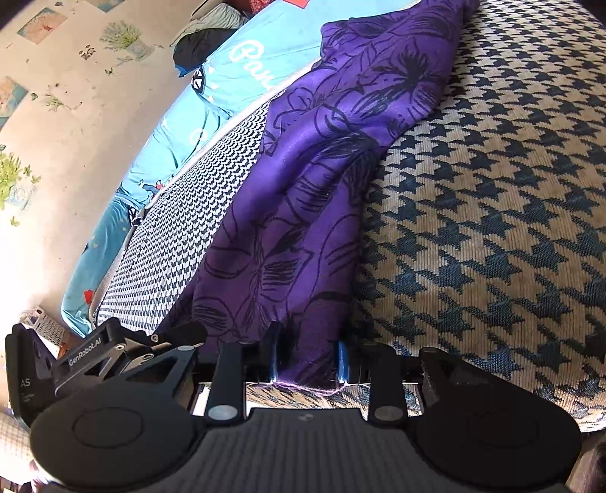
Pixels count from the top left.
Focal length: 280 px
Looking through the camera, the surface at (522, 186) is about 10.9 cm away.
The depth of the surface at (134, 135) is 136.3 cm.
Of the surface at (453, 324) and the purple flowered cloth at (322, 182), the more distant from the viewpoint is the purple flowered cloth at (322, 182).
